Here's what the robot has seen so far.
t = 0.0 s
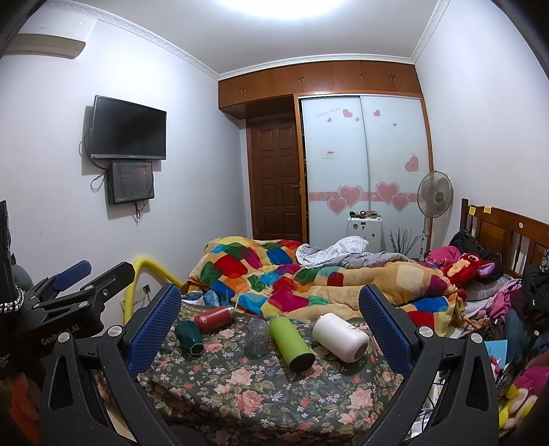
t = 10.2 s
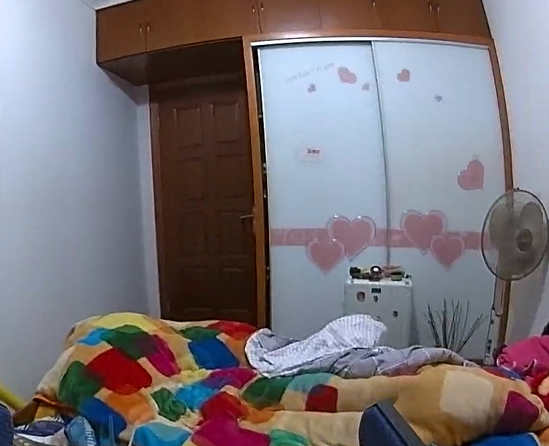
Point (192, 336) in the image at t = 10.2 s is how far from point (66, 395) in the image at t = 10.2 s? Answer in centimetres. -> roughly 47.4 cm
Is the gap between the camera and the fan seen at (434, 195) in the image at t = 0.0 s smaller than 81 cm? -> No
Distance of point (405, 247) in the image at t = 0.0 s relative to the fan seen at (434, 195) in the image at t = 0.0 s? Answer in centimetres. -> 77.9 cm
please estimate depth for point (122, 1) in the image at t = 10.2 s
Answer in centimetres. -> Roughly 244.7 cm from the viewpoint.
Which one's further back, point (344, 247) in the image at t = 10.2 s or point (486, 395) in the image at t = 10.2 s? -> The farther one is point (344, 247) in the image at t = 10.2 s.
